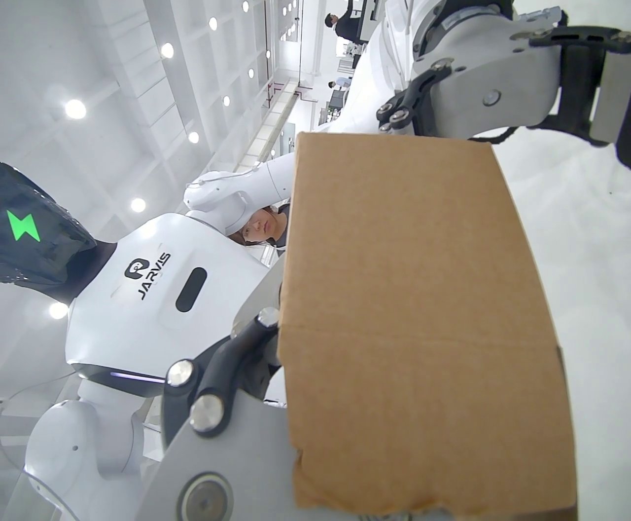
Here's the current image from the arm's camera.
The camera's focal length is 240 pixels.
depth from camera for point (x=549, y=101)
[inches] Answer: about 4 inches
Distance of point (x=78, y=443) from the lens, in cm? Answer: about 25 centimetres
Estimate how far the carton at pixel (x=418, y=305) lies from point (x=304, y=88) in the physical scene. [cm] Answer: about 760 centimetres
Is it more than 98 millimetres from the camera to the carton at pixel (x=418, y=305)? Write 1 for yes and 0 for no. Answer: 0
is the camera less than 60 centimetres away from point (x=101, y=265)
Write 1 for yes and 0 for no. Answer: 1
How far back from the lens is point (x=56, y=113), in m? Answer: about 2.94 metres
